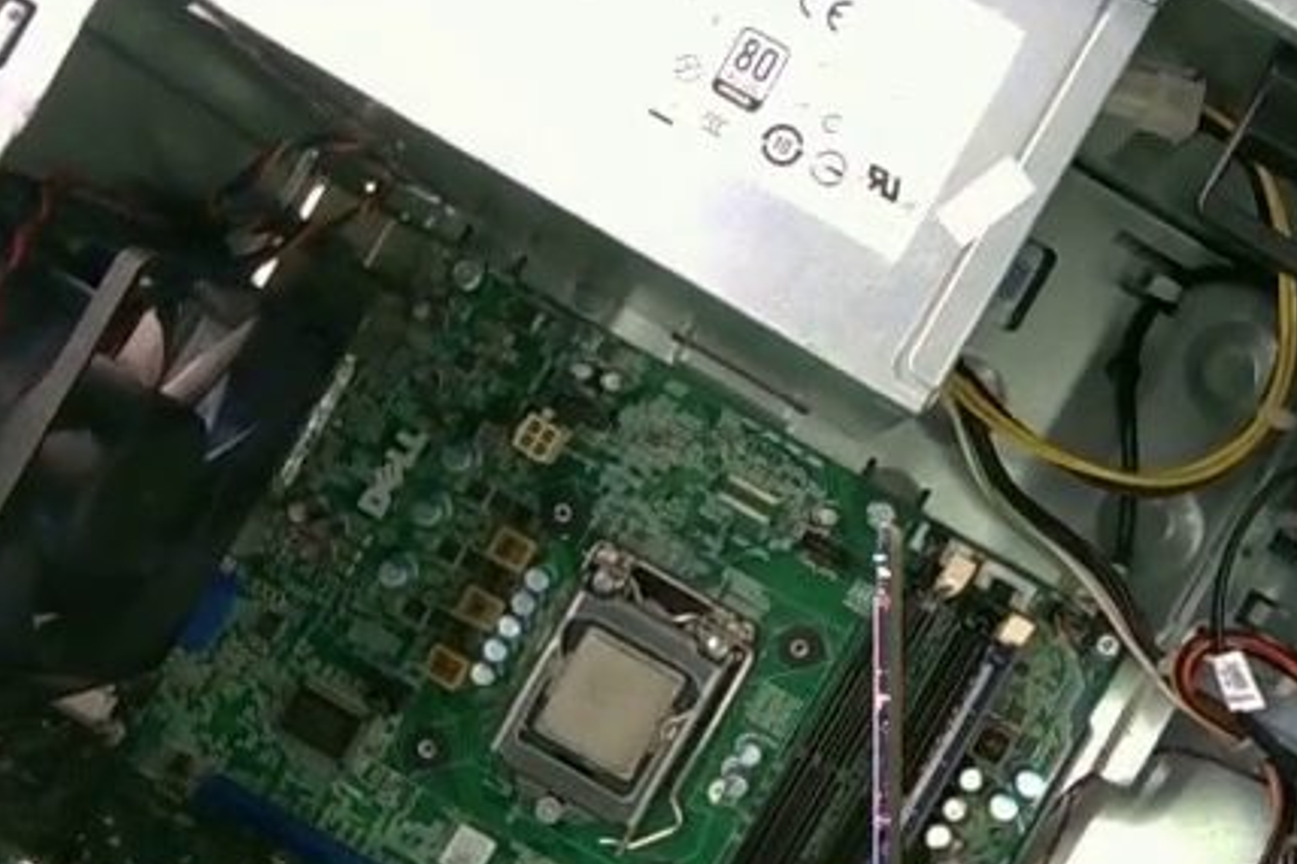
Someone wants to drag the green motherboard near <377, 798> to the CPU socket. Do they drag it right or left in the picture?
right

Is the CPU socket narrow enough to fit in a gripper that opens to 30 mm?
no

